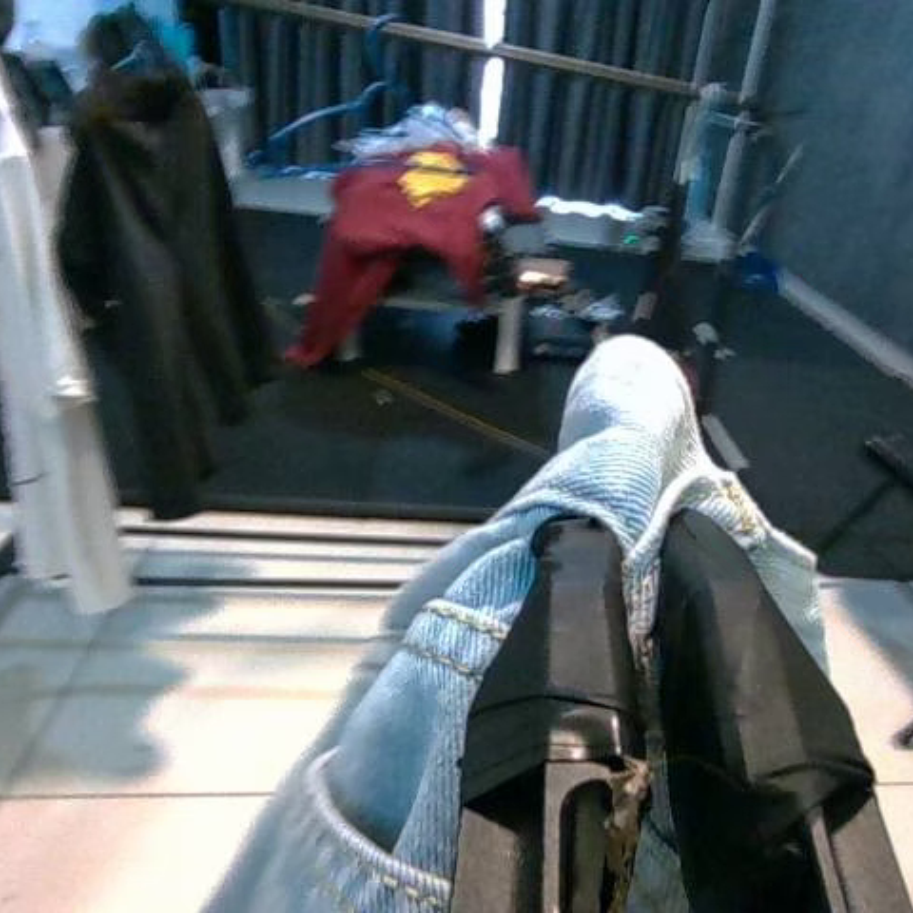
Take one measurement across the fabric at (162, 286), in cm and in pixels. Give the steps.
True size ≈ 41.8 cm
Edges: (99, 67), (212, 456)
Size in pixels = √((212 - 99)² + (456 - 67)²) = 405 px
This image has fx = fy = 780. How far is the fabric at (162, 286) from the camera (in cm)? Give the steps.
Distance from the camera = focal length · true size / size in pixels = 780 · 41.8 / 405 = 80.5 cm
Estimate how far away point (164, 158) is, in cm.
82.3
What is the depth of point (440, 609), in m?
0.10
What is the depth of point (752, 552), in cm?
11.8
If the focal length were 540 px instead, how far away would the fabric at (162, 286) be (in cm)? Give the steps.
Distance from the camera = focal length · true size / size in pixels = 540 · 41.8 / 405 = 55.7 cm
